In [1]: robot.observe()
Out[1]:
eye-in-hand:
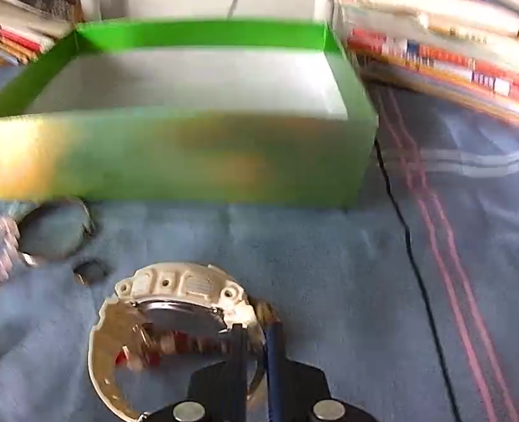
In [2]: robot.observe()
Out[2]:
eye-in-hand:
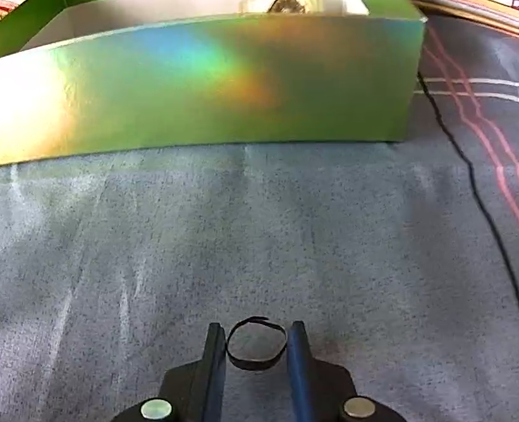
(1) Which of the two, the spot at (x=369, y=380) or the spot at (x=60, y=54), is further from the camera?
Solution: the spot at (x=60, y=54)
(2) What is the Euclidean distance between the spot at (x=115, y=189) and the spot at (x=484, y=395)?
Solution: 0.191 metres
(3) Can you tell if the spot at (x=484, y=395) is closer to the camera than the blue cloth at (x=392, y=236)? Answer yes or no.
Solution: yes
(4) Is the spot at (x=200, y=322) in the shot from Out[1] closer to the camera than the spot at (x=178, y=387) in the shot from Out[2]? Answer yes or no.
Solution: no
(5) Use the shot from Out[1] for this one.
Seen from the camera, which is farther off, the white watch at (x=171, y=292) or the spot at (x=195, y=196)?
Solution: the spot at (x=195, y=196)
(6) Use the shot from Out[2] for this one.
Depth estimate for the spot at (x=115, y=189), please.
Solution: 0.191 metres
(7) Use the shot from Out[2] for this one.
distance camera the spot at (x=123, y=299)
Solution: 0.149 metres
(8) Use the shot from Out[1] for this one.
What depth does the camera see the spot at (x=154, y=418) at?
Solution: 0.072 metres
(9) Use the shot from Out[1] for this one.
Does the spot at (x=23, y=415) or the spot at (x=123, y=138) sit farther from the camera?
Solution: the spot at (x=123, y=138)
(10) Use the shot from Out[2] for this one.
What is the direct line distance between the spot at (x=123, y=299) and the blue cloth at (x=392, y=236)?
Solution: 0.117 metres
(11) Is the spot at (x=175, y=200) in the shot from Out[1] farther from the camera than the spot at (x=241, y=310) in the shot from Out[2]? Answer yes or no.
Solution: yes
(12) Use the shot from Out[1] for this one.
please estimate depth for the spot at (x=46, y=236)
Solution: 0.240 metres
